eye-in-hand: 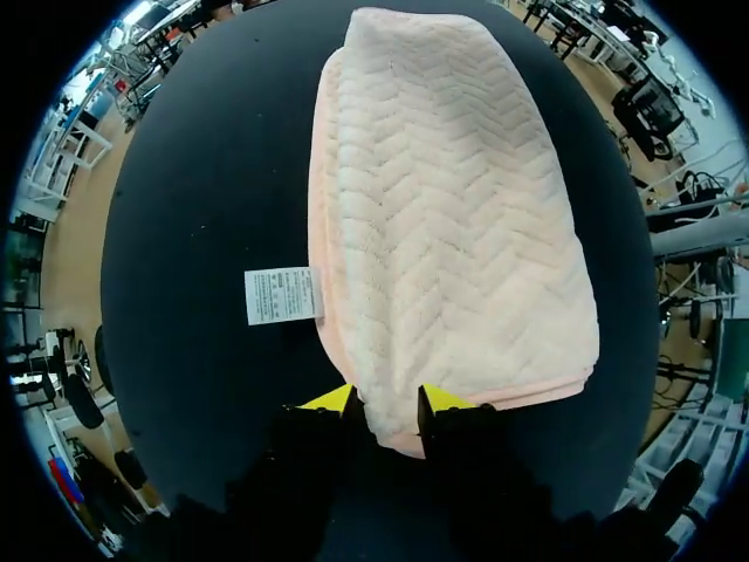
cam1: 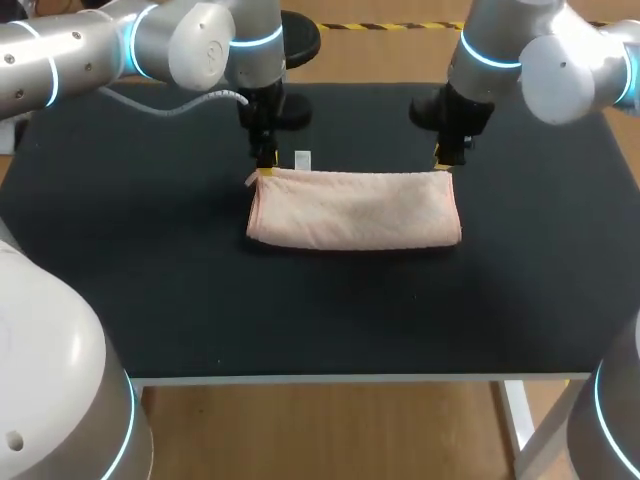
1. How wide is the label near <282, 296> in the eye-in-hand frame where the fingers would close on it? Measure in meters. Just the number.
0.029
